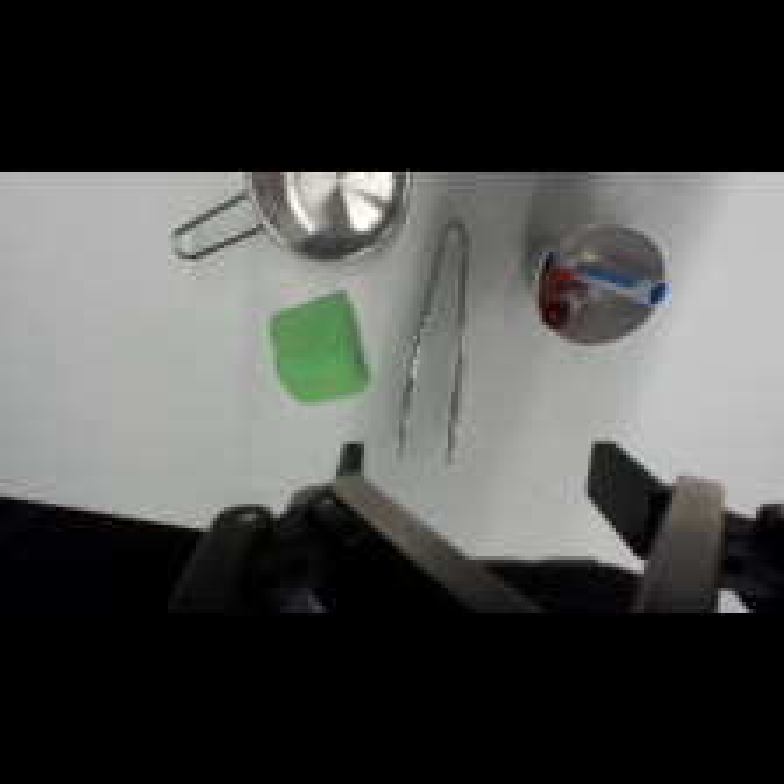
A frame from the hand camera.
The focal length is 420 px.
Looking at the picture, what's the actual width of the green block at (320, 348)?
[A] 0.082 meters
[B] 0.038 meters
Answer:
A
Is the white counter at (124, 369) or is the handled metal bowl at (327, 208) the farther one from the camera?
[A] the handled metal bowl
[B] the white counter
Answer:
B
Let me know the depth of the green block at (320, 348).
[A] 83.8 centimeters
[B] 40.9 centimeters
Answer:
B
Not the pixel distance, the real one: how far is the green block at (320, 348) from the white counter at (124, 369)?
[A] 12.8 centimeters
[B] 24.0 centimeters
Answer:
B
